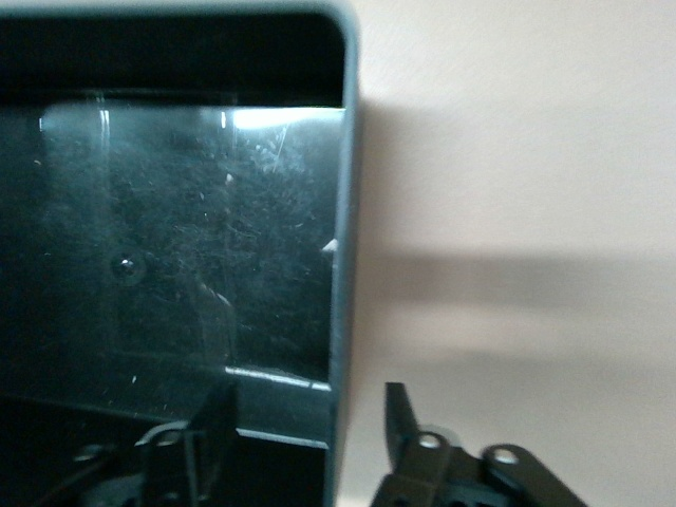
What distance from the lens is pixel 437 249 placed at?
23.3 cm

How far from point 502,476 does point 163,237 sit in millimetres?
234

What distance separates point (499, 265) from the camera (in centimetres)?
22.8

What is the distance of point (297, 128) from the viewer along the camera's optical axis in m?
0.236

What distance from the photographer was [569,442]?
237 millimetres

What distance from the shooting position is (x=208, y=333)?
0.268 meters

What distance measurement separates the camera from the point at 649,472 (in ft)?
0.760

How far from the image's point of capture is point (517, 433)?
0.242m

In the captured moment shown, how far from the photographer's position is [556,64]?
20.8 cm

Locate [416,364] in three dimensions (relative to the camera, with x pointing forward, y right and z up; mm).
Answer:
(246, 46, -66)

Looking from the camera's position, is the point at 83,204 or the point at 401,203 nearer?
the point at 401,203

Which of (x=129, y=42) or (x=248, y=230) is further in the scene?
(x=248, y=230)

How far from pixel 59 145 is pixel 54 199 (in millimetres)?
36

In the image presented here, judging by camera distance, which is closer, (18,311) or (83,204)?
(83,204)

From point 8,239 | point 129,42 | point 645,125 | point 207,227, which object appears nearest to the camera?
point 129,42

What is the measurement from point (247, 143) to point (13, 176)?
17.0 cm

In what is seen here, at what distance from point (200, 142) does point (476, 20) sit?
16.9 centimetres

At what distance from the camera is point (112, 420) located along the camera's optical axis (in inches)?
11.09

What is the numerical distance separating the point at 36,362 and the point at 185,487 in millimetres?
280

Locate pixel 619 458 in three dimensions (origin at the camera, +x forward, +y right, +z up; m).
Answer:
(0.234, 0.161, -0.118)

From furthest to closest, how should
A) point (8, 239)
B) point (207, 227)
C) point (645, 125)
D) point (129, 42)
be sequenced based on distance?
point (8, 239) → point (207, 227) → point (645, 125) → point (129, 42)

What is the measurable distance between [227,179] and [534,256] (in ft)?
0.602

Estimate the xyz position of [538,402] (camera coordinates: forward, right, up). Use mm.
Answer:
(237, 115, -86)
